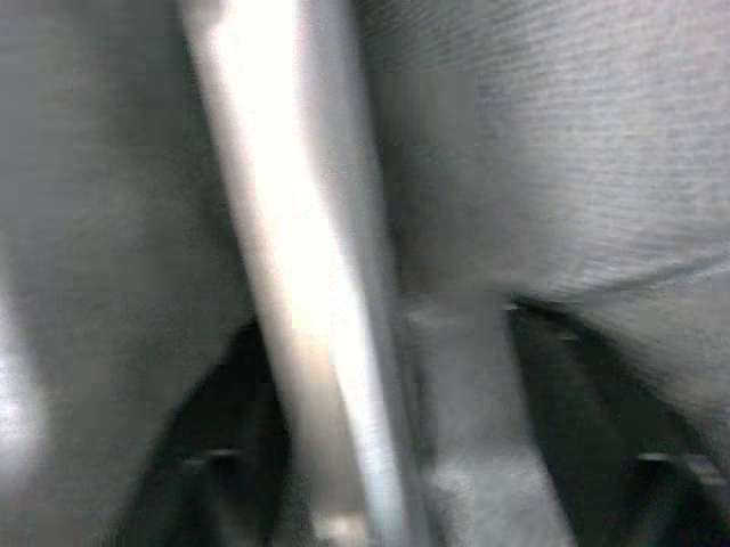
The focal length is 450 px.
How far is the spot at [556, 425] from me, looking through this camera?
Depth: 0.074 m.
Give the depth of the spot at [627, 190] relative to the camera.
It's about 0.078 m away.
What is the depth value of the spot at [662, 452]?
Maybe 0.058 m.
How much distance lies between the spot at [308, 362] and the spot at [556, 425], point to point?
Best guess: 0.043 m.
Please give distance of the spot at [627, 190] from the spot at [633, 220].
They're about 0.011 m apart.
